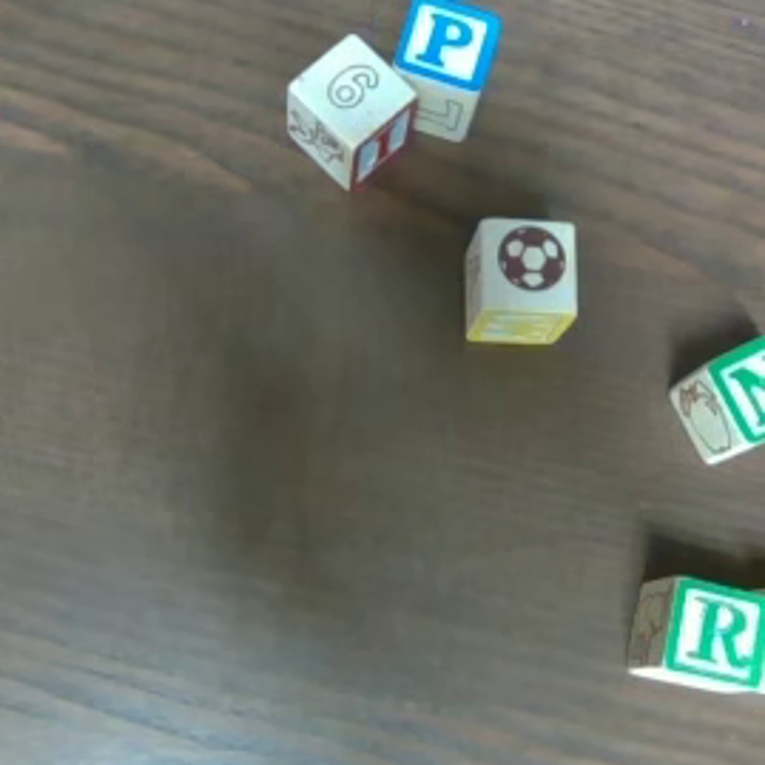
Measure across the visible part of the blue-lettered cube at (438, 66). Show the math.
Physical span ≈ 2.8 cm
Edges: (399, 54), (483, 80)
Span in pixels = √((483 - 399)² + (80 - 54)²) = 88 px
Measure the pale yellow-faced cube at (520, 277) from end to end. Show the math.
Physical span ≈ 3.8 cm
Edges: (520, 220), (520, 342)
Span in pixels = 342 - 220 = 122 px
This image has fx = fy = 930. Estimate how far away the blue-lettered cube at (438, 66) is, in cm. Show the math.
Distance from the camera = focal length · physical span / span in pixels = 930 · 2.8 / 88 = 29.6 cm
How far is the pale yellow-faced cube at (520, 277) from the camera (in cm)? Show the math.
Distance from the camera = focal length · physical span / span in pixels = 930 · 3.8 / 122 = 29.0 cm
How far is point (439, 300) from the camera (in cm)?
31.1
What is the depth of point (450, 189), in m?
0.319
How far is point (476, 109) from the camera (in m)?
0.326
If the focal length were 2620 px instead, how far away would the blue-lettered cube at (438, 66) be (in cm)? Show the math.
Distance from the camera = focal length · physical span / span in pixels = 2620 · 2.8 / 88 = 83.4 cm
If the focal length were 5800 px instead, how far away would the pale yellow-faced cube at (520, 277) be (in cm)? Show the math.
Distance from the camera = focal length · physical span / span in pixels = 5800 · 3.8 / 122 = 180.7 cm
